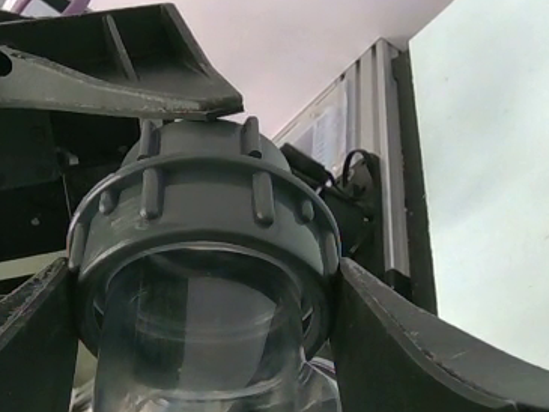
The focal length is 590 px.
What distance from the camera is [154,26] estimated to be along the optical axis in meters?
0.210

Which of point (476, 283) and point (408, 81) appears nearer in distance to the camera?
point (476, 283)

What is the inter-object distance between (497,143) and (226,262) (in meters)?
0.433

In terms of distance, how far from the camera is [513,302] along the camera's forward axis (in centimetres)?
41.8

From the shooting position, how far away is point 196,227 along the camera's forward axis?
0.399ft

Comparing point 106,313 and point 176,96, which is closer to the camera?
point 106,313

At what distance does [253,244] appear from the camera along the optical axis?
12.4 cm

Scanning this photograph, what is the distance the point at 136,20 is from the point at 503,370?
17.3 centimetres

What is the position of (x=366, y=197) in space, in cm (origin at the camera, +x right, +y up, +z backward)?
(9.1, 0.8, -61.0)

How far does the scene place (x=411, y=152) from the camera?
62.3 cm

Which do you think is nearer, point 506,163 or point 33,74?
point 33,74

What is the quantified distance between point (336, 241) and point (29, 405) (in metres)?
0.080

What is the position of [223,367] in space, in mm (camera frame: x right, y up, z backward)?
(-11, -35, -127)

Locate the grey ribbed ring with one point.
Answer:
(205, 209)

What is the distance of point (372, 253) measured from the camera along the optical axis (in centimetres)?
55.9

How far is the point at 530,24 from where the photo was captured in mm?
550

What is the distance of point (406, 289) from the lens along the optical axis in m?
0.515

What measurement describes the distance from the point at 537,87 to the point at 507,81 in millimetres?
39
